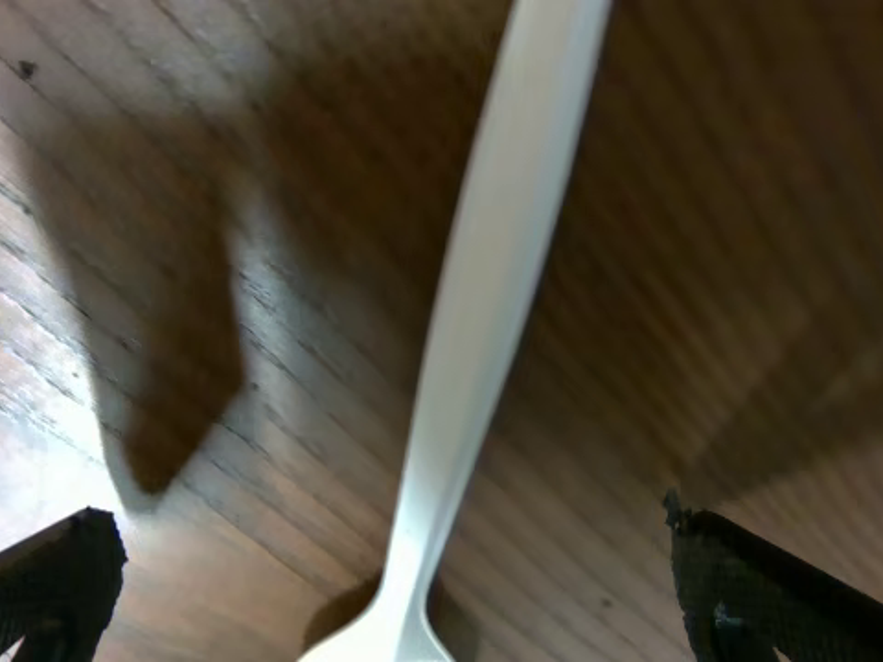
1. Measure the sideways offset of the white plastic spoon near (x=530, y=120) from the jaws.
1.7 cm right
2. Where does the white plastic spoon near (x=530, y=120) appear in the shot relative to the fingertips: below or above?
above
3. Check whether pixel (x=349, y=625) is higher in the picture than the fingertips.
no
